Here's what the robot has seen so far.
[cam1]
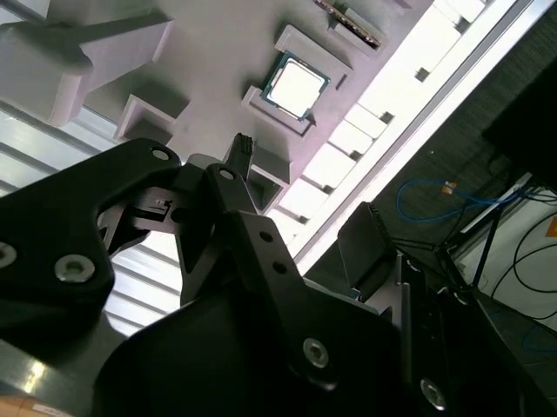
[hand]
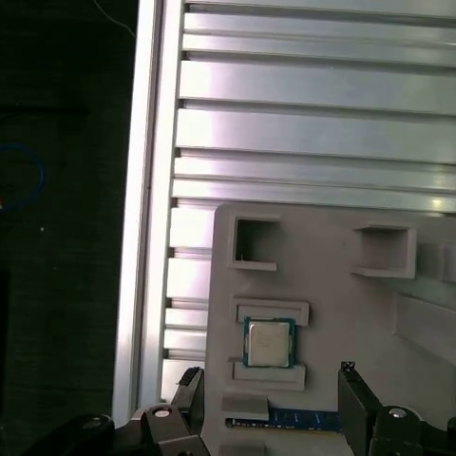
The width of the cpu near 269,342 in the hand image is 3.8 cm.
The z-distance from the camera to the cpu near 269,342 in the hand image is 27.3 cm.
